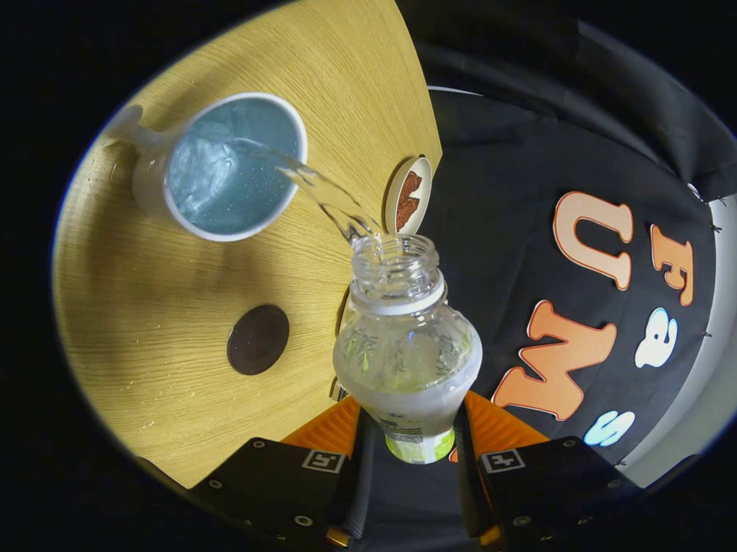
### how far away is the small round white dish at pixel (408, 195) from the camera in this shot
about 19.2 in

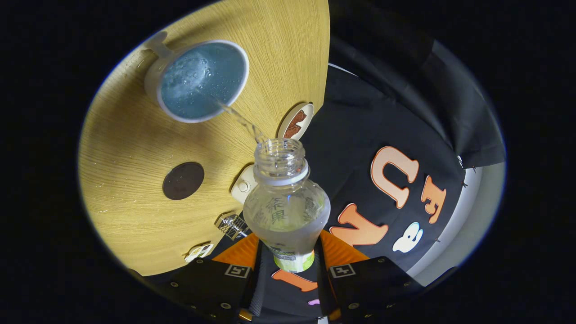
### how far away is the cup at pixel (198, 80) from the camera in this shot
about 4.4 in

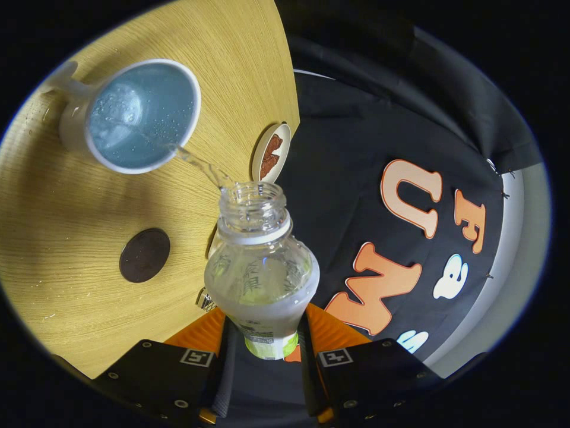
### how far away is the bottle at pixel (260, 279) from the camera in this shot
about 3.2 in

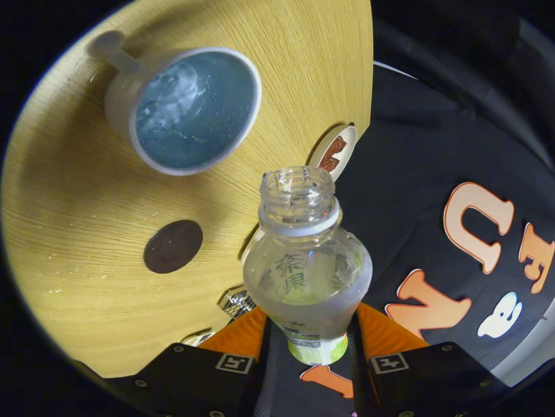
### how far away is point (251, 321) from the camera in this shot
about 4.4 in

